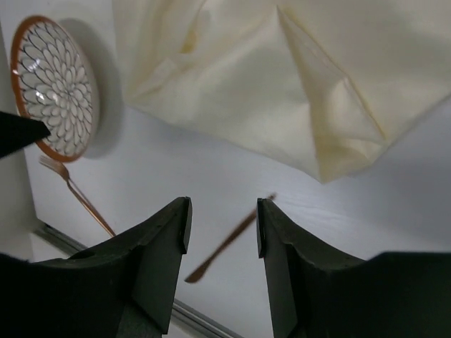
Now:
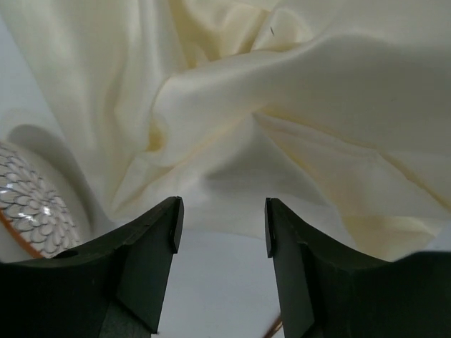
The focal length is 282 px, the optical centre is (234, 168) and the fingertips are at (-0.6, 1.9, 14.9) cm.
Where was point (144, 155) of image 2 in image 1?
[173, 57]
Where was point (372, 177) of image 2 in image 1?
[339, 100]
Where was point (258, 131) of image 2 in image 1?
[278, 29]
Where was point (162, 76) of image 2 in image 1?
out of view
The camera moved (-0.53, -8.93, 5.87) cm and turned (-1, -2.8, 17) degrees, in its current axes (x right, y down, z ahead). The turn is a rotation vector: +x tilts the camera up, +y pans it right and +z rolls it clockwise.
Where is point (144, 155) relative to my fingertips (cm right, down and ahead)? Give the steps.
Match in image 1: (173, 57)
Lens distortion: small
Without the rotation = (173, 57) rotated by (1, 2.8, -17) degrees = (157, 73)
Parallax in y = 73 − 155 = -82 px
Pixels from centre = 73 − 168 = -95 px
Depth = (focal length × move down − pixels from centre × move ahead) ÷ parallax = (282 × (-8.93) − (-95) × 5.87) ÷ (-82) = (-2518.26 − (-557.65)) ÷ (-82) = -1960.61 ÷ (-82) = 23.9 cm
Right of the camera = (x − centre x) × depth ÷ focal length = (144 − 234) × 23.9 ÷ 282 = -7.6 cm
Down from the camera = (y − centre y) × depth ÷ focal length = (155 − 168) × 23.9 ÷ 282 = -1.1 cm
From the fingertips = (right, down, depth) − fingertips = (-7.6, -1.1, 23.9) − (-0.6, 1.9, 14.9) = (-7.0, -3.0, 9.0) cm
Between the fingers? no
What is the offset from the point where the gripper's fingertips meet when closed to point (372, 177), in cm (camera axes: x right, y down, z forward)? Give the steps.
Match in image 1: (339, 100)
Lens distortion: small
Without the rotation = (339, 100) rotated by (1, 2.8, -17) degrees = (329, 63)
Parallax in y = 63 − 177 = -114 px
Pixels from centre = 63 − 168 = -105 px
Depth = (focal length × move down − pixels from centre × move ahead) ÷ parallax = (282 × (-8.93) − (-105) × 5.87) ÷ (-114) = (-2518.26 − (-616.35)) ÷ (-114) = -1901.91 ÷ (-114) = 16.7 cm
Right of the camera = (x − centre x) × depth ÷ focal length = (372 − 234) × 16.7 ÷ 282 = 8.2 cm
Down from the camera = (y − centre y) × depth ÷ focal length = (177 − 168) × 16.7 ÷ 282 = 0.5 cm
From the fingertips = (right, down, depth) − fingertips = (8.2, 0.5, 16.7) − (-0.6, 1.9, 14.9) = (8.8, -1.4, 1.8) cm
Between the fingers? no
